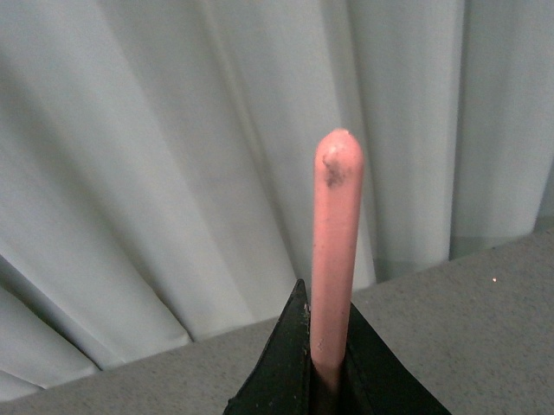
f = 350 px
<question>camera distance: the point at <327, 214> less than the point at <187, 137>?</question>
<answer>yep</answer>
